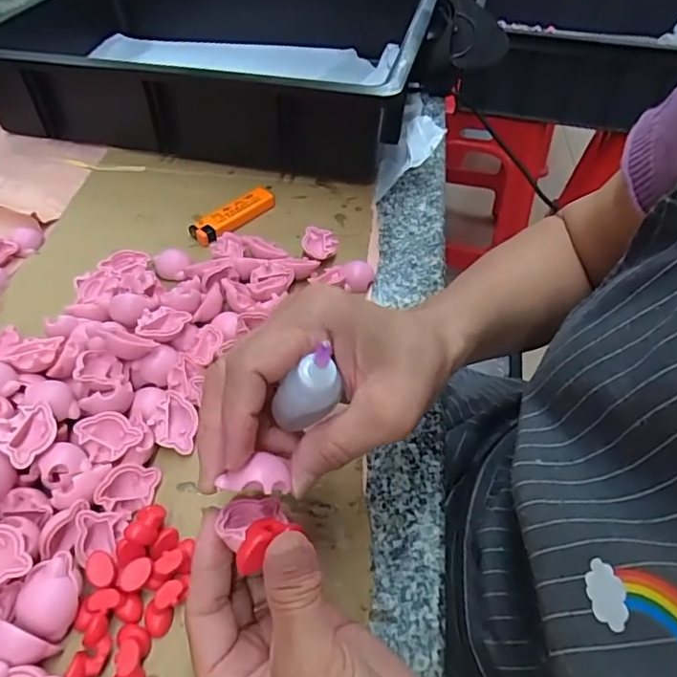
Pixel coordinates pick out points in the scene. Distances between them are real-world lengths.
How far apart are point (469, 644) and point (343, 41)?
2.215 ft

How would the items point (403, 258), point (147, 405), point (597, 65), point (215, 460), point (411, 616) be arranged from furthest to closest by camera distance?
point (597, 65) → point (403, 258) → point (147, 405) → point (411, 616) → point (215, 460)

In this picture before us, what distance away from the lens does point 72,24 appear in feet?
2.051

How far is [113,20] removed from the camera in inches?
26.23

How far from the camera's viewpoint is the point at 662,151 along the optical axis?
28.5 cm

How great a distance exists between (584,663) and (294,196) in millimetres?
412

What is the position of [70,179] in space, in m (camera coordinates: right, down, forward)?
(-0.258, -0.153, 0.496)

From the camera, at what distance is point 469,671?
0.329 meters

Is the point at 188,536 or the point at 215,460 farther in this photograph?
the point at 188,536

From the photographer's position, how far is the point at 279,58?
28.28 inches

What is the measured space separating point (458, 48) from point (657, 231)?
1.992 feet

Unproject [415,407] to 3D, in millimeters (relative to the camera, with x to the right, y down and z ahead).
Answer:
(32, 29, 231)

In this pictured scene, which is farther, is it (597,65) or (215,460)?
(597,65)

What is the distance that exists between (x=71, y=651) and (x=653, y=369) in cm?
28.7

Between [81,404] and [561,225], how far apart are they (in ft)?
1.112

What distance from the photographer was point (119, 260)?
41.0 cm

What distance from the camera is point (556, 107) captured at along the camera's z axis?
1099mm

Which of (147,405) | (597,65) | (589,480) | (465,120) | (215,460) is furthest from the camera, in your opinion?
(465,120)

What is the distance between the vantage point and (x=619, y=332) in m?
0.248

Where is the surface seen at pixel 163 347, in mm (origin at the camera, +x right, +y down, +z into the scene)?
(-114, 6, 340)

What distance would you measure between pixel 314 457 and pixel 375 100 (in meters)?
0.319

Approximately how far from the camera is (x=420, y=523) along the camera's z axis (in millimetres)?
309

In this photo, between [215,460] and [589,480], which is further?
[589,480]
